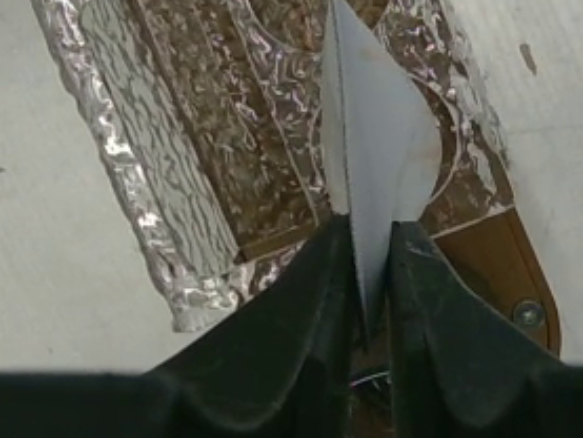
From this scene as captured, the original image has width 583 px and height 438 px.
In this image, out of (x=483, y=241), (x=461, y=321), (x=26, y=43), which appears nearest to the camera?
(x=461, y=321)

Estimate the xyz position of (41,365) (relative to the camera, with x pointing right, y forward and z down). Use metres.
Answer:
(-0.100, 0.357, 0.058)

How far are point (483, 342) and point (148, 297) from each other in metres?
0.27

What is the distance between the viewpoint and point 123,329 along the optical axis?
0.35 meters

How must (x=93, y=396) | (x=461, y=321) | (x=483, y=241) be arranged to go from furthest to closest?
(x=483, y=241)
(x=461, y=321)
(x=93, y=396)

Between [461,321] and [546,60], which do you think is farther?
[546,60]

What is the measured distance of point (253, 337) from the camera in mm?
92

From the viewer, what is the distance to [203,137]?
0.720 ft

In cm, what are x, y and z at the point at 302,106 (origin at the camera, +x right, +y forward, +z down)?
(0.3, 20.9, -2.9)

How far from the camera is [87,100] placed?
21.4cm

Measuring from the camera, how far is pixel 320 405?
0.298 ft

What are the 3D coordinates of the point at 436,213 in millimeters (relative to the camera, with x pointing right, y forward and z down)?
(37, 210, -1)

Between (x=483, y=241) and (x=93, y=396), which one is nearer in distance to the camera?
(x=93, y=396)

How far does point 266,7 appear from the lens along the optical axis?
20.6cm

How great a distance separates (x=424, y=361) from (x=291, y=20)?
13.7 cm

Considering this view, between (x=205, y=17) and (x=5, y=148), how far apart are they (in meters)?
0.16

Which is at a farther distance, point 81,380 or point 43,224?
point 43,224

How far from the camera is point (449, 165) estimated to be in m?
0.21

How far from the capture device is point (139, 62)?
0.21 m

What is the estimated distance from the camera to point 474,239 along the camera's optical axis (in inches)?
11.65

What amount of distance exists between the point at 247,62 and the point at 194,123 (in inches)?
0.85

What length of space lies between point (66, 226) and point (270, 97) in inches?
6.18
